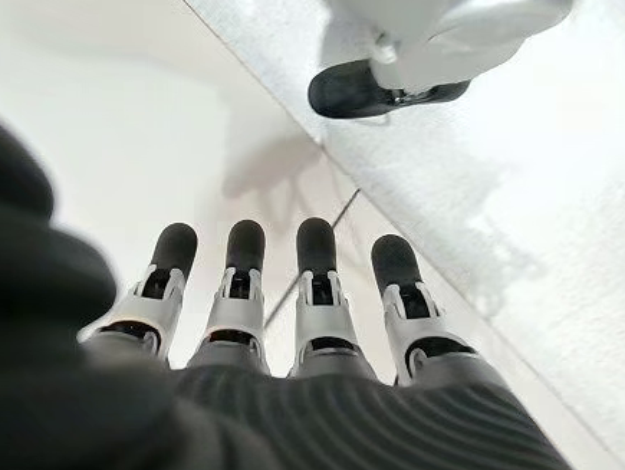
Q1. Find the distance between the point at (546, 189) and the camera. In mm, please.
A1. From where the picture was taken, the point at (546, 189) is about 560 millimeters away.

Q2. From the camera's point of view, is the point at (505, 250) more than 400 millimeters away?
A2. Yes

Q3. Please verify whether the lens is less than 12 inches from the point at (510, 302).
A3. No

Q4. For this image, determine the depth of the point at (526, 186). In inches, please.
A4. The estimated depth of the point at (526, 186) from the camera is 22.2 inches.

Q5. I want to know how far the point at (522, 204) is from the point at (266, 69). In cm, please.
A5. The real-world distance between the point at (522, 204) and the point at (266, 69) is approximately 36.2 centimeters.

